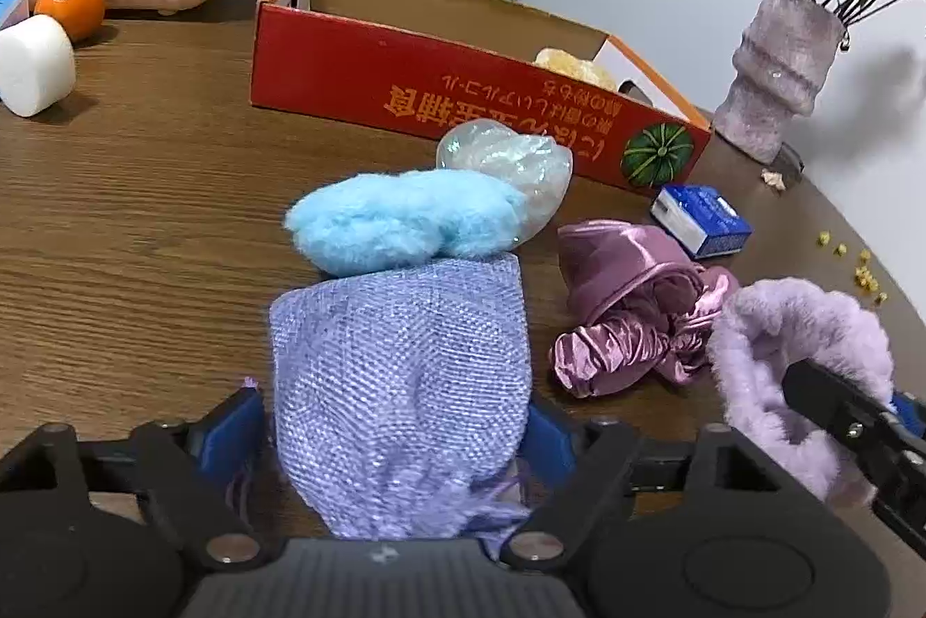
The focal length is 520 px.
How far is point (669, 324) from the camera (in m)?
0.206
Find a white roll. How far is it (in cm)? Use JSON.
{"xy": [32, 52], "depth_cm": 22.8}
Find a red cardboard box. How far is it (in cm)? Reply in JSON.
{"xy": [352, 43], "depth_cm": 28.5}
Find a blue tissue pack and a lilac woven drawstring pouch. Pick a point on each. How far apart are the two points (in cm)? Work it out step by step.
Blue tissue pack: pixel (696, 216), depth ~ 30.5 cm
Lilac woven drawstring pouch: pixel (402, 376), depth ~ 13.3 cm
Gap in the image plane ~ 21.4 cm
Depth gap = 30.5 - 13.3 = 17.2 cm
Distance = sqrt(gap in the image plane**2 + depth gap**2) = sqrt(21.4**2 + 17.2**2) = 27.5 cm
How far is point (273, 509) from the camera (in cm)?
14.3
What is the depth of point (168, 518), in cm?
6.5
